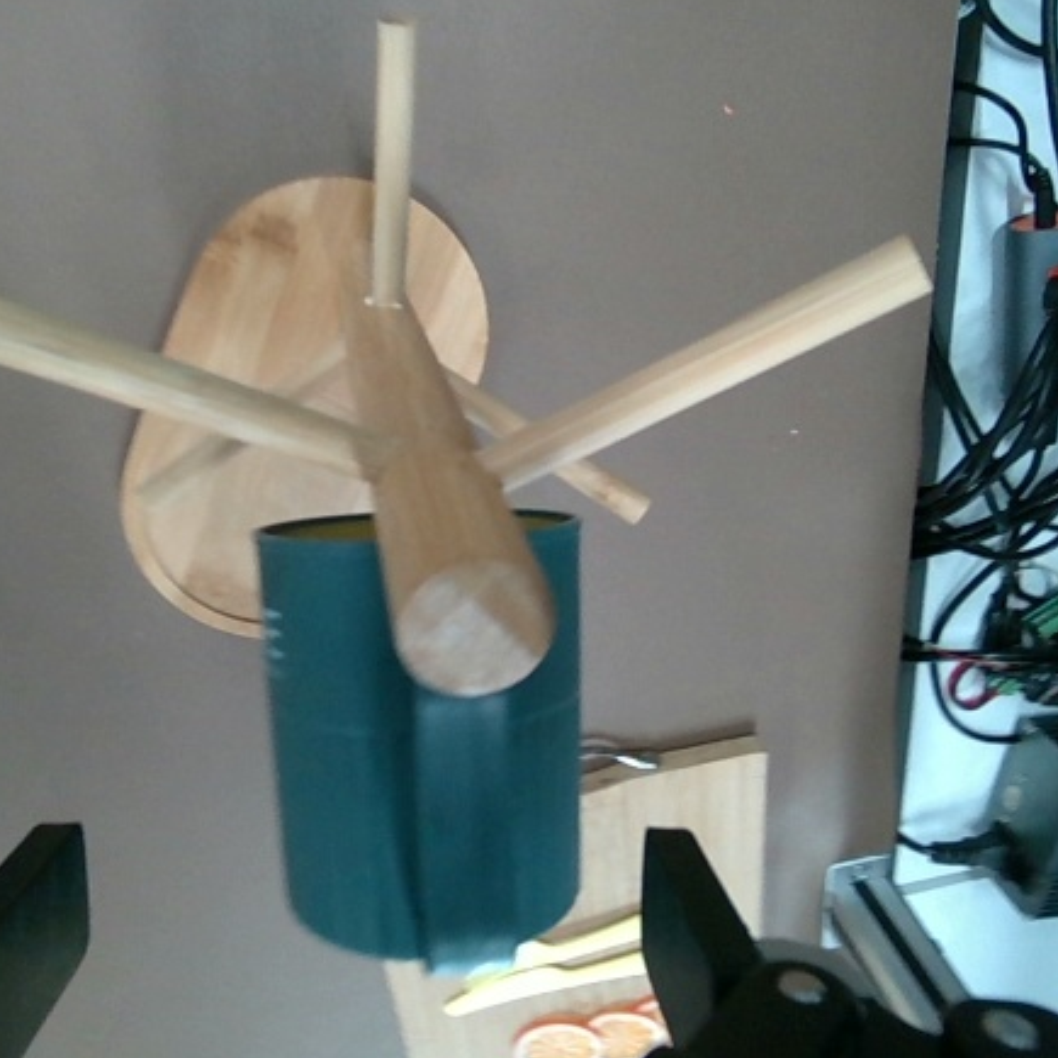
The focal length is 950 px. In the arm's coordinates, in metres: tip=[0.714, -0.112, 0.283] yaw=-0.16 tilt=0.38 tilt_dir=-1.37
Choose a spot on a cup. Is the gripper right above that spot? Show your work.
Cup: pixel (421, 735)
Where the gripper would land: (348, 744)
Gap right in the image ≈ 0.012 m
Gap up in the image ≈ 0.018 m
Image right, in the arm's axes = (cos(yaw), sin(yaw)) = (cos(-0.16), sin(-0.16)) = (0.987, -0.159)
Image up, in the arm's axes = (-sin(yaw), cos(yaw)) = (0.159, 0.987)
Move = gap right · image right + gap up · image up = 0.012 · (0.987, -0.159) + 0.018 · (0.159, 0.987) = (0.015, 0.016) m
Target = tip + move = (0.714, -0.112) + (0.015, 0.016) = (0.729, -0.096) m
Length of the move = √(0.015² + 0.016²) = 0.022 m
Lined up (within 0.02 m)? 0.022 ≥ 0.02, so no
